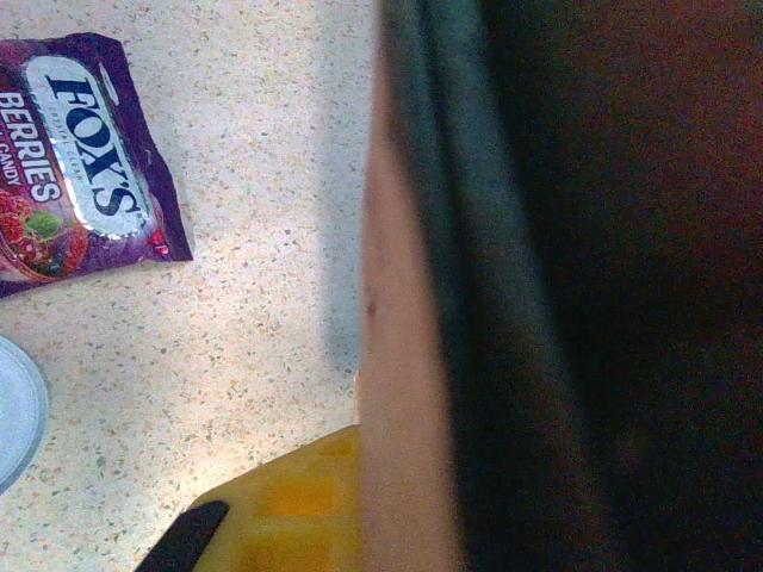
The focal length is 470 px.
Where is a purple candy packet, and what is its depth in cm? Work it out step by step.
Position in the image: (84, 155)
Edges: (49, 39), (95, 271)
Apparent size = sqrt((95 - 49)**2 + (271 - 39)**2) = 237 px
Physical size ~ 12.1 cm
Depth = focal length * physical size / apparent size = 470 * 12.1 / 237 = 24.0 cm
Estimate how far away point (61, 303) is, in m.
0.239
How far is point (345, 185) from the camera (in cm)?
35.0
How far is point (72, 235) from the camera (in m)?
0.222
